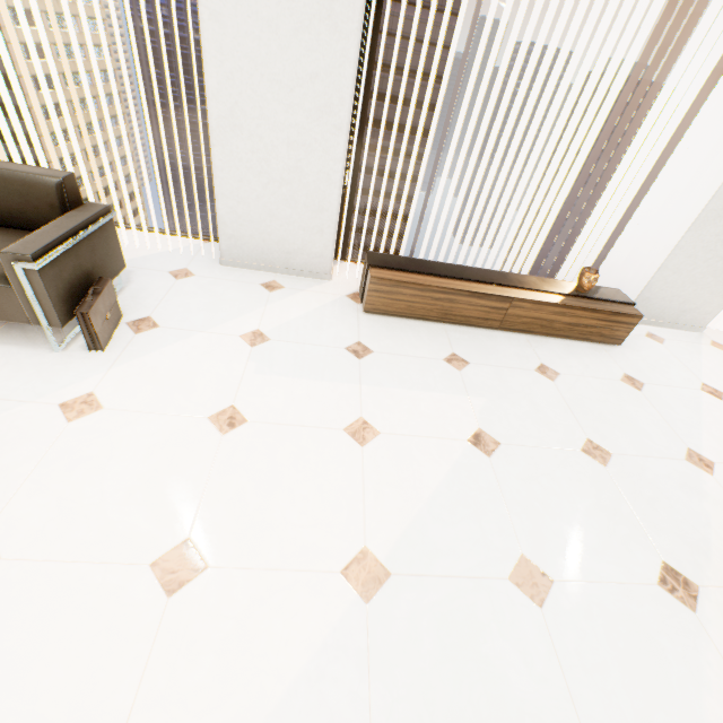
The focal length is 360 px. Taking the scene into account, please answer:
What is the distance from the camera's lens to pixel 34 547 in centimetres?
140

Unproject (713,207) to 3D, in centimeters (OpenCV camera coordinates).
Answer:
(295, -129, 303)

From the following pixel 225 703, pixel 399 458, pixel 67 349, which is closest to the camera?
pixel 225 703

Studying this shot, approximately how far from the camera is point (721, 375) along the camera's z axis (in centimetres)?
326

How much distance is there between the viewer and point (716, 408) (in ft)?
9.39

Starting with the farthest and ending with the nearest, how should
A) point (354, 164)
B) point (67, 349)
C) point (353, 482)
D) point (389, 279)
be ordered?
1. point (354, 164)
2. point (389, 279)
3. point (67, 349)
4. point (353, 482)

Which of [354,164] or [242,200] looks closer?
[242,200]

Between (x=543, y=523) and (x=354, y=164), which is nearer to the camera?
(x=543, y=523)

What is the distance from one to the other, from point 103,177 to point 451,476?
88872 mm

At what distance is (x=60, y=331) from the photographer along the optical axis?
2297 mm

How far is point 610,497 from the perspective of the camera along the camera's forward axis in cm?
203

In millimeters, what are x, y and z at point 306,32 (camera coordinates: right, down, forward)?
(-344, -2069, 2271)

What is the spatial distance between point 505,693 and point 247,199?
3.30m

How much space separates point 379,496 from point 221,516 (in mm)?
733

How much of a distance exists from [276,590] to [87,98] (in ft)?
288

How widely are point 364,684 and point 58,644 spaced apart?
1035mm

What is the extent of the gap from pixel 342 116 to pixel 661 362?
11.2ft

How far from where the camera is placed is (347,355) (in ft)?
8.52

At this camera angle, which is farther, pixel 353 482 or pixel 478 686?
pixel 353 482

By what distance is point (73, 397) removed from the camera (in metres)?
1.94

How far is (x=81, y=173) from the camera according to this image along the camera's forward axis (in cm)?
6175

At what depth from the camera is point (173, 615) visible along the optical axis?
1311 mm

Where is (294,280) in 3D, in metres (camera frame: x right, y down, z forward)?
(-0.61, -0.73, 3.27)
